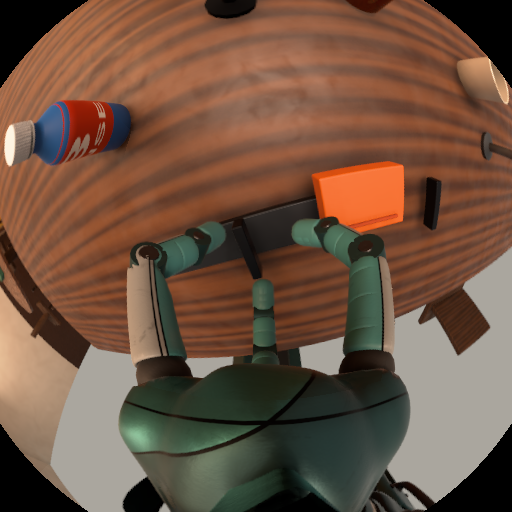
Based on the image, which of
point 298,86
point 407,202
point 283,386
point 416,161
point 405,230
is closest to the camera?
point 283,386

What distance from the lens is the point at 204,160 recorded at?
171 mm

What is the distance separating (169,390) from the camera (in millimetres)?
34

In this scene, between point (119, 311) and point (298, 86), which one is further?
point (119, 311)

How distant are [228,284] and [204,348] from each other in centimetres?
23.1

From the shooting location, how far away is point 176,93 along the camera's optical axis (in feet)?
0.411

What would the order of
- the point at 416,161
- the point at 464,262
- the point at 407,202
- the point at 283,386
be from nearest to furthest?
1. the point at 283,386
2. the point at 416,161
3. the point at 407,202
4. the point at 464,262

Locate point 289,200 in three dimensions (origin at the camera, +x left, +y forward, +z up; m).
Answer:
(-0.037, 0.196, 0.061)

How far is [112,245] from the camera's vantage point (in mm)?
231

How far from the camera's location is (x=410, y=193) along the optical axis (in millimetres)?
177

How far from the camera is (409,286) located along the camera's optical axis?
0.897ft

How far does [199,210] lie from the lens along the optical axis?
0.667ft

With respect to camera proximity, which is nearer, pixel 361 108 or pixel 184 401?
pixel 184 401

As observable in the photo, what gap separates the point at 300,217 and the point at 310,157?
0.067m

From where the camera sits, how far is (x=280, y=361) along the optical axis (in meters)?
0.558

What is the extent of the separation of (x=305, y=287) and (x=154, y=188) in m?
0.247

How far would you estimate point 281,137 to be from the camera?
0.157 meters

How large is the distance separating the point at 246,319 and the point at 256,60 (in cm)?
36.9

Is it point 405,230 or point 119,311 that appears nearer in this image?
point 405,230

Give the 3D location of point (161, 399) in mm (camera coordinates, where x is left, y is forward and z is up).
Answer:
(23, 31, -35)

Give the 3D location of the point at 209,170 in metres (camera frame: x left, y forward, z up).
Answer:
(0.049, 0.177, 0.091)

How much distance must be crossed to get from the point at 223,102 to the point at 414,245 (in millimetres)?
331

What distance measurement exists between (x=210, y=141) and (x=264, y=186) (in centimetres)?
7.5
